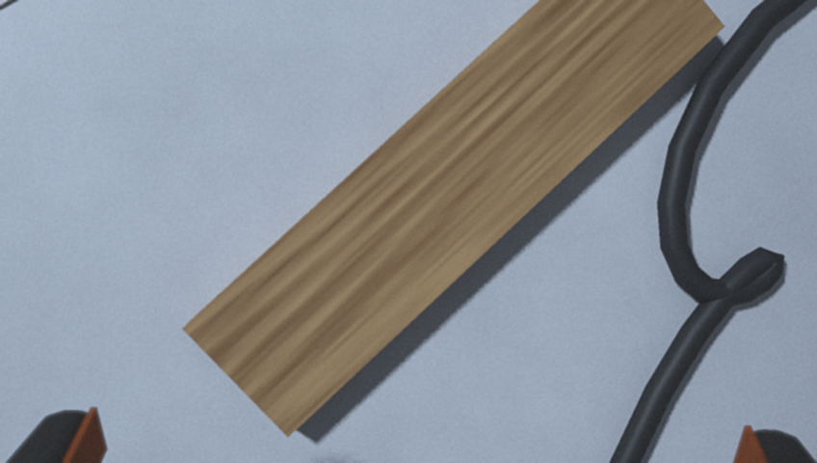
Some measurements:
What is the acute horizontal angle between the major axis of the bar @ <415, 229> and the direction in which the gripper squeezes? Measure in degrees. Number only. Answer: 44
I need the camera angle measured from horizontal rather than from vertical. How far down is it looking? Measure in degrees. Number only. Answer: 82
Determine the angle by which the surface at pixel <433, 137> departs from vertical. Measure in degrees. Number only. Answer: 90
